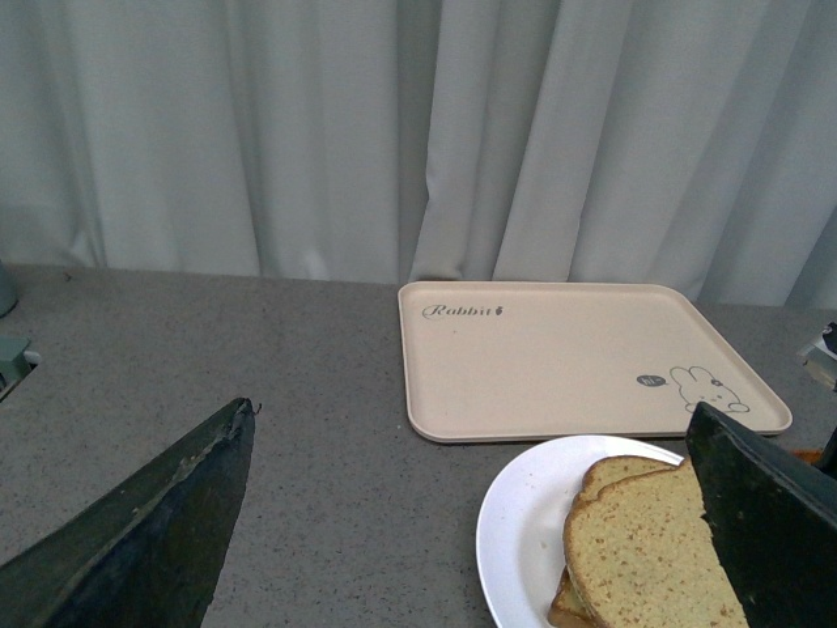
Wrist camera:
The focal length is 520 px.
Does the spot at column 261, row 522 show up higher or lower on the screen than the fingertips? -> lower
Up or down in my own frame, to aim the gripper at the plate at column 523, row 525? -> down
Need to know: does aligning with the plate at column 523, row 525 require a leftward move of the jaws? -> no
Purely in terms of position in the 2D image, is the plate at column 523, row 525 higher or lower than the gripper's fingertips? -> lower
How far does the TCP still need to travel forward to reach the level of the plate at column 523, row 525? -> 175mm
